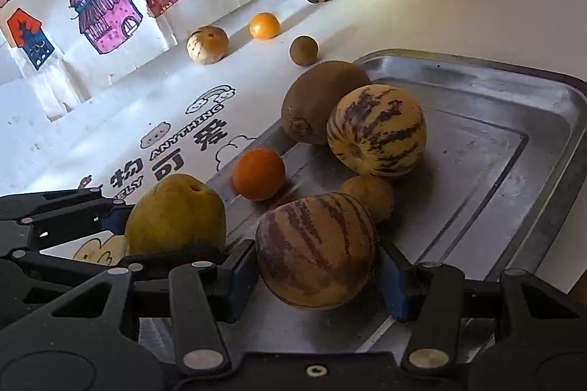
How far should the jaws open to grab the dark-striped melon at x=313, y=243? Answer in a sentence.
Measured across, the dark-striped melon at x=313, y=243 comes to 4.1 cm.

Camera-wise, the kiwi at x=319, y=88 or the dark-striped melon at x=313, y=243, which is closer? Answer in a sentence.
The nearer to the camera, of the kiwi at x=319, y=88 and the dark-striped melon at x=313, y=243, is the dark-striped melon.

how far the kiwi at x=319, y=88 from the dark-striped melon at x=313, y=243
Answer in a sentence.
The segment joining the kiwi at x=319, y=88 and the dark-striped melon at x=313, y=243 has a length of 12.6 cm.

